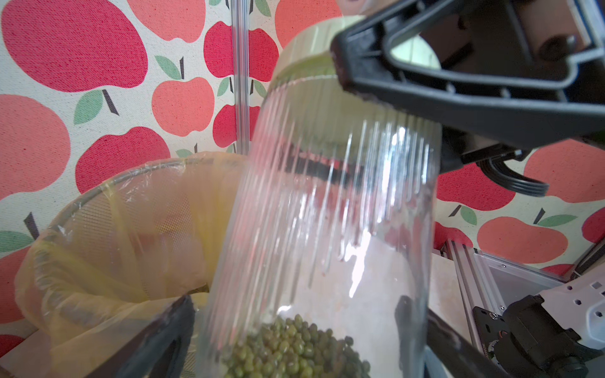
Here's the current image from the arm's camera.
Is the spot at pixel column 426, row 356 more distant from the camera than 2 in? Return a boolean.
True
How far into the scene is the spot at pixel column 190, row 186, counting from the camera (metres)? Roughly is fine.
0.32 m
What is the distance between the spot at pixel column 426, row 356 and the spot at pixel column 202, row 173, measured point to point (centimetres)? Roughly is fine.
32 cm
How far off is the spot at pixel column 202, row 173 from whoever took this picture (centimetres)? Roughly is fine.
32 cm
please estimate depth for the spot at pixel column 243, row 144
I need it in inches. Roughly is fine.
31 in
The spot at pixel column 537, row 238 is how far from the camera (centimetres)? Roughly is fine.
57 cm
